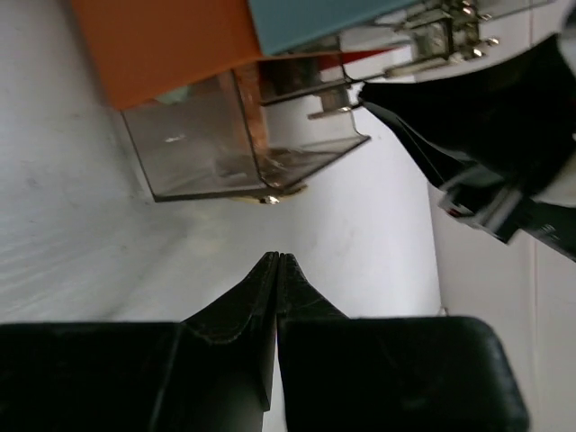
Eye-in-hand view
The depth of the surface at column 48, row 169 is 11.8 cm.
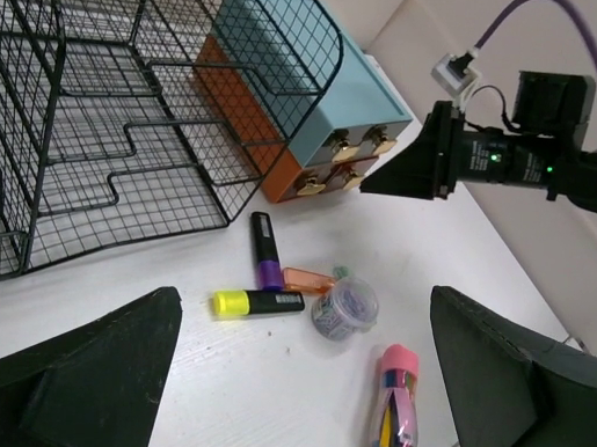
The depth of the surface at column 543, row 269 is 80.8 cm.
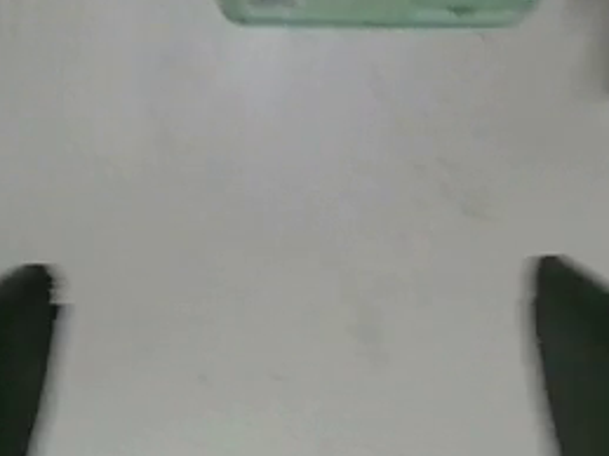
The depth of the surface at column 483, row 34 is 25.2 cm.
